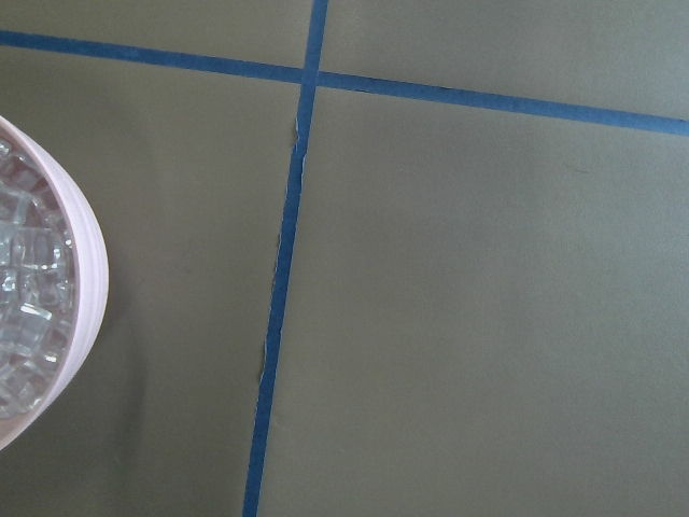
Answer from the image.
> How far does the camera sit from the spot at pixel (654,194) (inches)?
13.1 inches or so.
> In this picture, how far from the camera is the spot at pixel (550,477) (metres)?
The spot at pixel (550,477) sits about 0.334 metres away.
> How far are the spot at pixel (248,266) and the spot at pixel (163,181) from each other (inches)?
Just about 3.2 inches.
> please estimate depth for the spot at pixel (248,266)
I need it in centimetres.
About 33.3 centimetres from the camera.
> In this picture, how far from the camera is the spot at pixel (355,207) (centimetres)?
The depth is 33.3 centimetres.
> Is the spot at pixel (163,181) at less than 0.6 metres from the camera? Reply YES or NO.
YES
